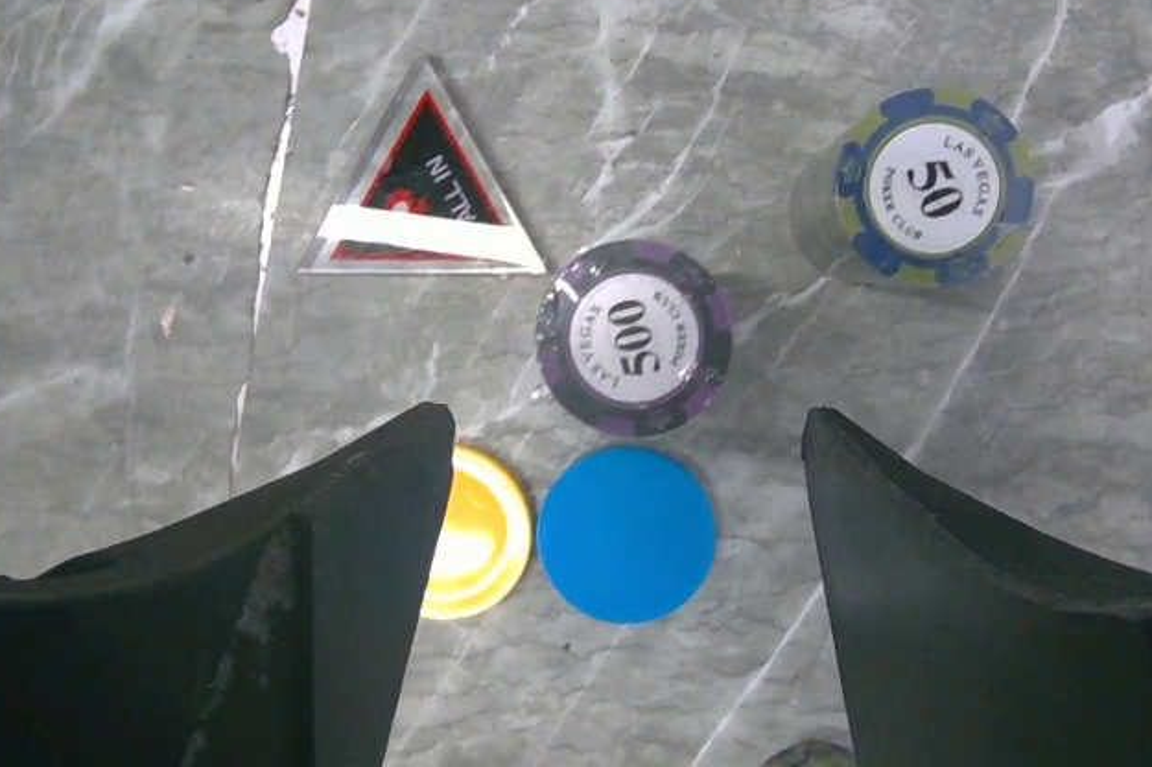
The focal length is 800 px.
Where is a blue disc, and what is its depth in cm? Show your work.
Pixel: (625, 528)
Opposite edges: (539, 534), (716, 534)
Size in pixels = 716 - 539 = 177 px
True size ≈ 5.0 cm
Distance = focal length × true size / size in pixels = 800 × 5.0 / 177 = 22.6 cm
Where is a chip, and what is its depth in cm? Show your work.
Pixel: (636, 316)
Opposite edges: (633, 240), (633, 436)
Size in pixels = 436 - 240 = 196 px
True size ≈ 3.9 cm
Distance = focal length × true size / size in pixels = 800 × 3.9 / 196 = 15.9 cm
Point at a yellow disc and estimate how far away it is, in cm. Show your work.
Pixel: (485, 535)
Opposite edges: (468, 615), (499, 463)
Size in pixels = √((499 - 468)² + (615 - 463)²) = 155 px
True size ≈ 4.4 cm
Distance = focal length × true size / size in pixels = 800 × 4.4 / 155 = 22.7 cm
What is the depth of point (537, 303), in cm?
22.8
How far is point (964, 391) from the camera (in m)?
0.226
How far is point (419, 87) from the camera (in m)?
0.224
